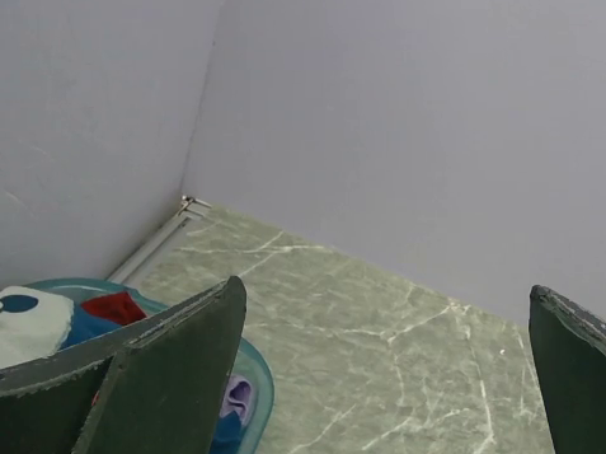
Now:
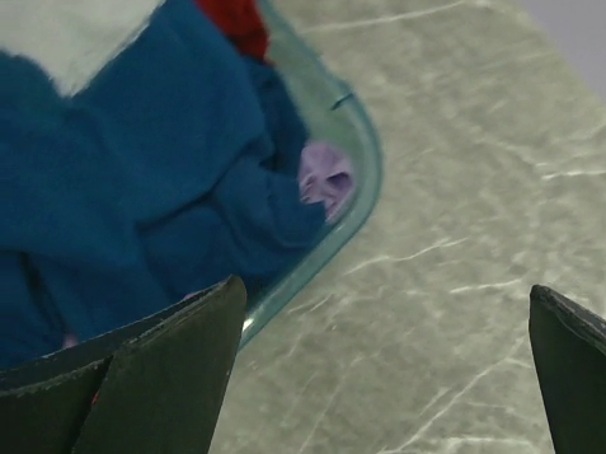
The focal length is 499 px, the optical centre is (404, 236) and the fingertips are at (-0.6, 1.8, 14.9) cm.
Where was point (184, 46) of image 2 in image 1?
[99, 335]
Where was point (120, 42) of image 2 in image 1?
[55, 343]
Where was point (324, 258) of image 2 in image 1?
out of view
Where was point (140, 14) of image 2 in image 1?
[62, 325]
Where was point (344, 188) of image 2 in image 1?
[246, 395]
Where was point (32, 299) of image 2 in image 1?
out of view
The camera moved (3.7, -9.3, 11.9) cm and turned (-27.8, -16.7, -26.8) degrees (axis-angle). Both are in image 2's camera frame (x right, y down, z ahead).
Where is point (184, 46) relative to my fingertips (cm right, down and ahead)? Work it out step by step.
Match in image 1: (99, 335)
Lens distortion: small
Without the rotation = (99, 335) rotated by (27.8, 16.7, 26.8) degrees = (299, -15)
Shift in x = 299 − 184 = 115 px
Pixels from centre = 299 − 404 = -105 px
Depth = (focal length × move right − pixels from centre × move ahead) ÷ shift = (499 × 3.7 − (-105) × 11.9) ÷ 115 = (1846.3 − (-1249.5)) ÷ 115 = 3095.8 ÷ 115 = 26.9 cm
Right of the camera ≈ -12.0 cm
Down from the camera ≈ -10.4 cm
Offset = (right, down, depth) − fingertips = (-12.0, -10.4, 26.9) − (-0.6, 1.8, 14.9) = (-11.4, -12.2, 12.0) cm
If I closed now, would that point be between the fingertips? no
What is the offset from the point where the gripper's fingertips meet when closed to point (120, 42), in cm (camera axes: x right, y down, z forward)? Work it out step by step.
Match in image 1: (55, 343)
Lens distortion: small
Without the rotation = (55, 343) rotated by (27.8, 16.7, 26.8) degrees = (263, -24)
Shift in x = 263 − 120 = 143 px
Pixels from centre = 263 − 404 = -141 px
Depth = (focal length × move right − pixels from centre × move ahead) ÷ shift = (499 × 3.7 − (-141) × 11.9) ÷ 143 = (1846.3 − (-1677.9)) ÷ 143 = 3524.2 ÷ 143 = 24.6 cm
Right of the camera ≈ -14.2 cm
Down from the camera ≈ -9.7 cm
Offset = (right, down, depth) − fingertips = (-14.2, -9.7, 24.6) − (-0.6, 1.8, 14.9) = (-13.6, -11.5, 9.7) cm
If I closed now, would that point be between the fingertips? no
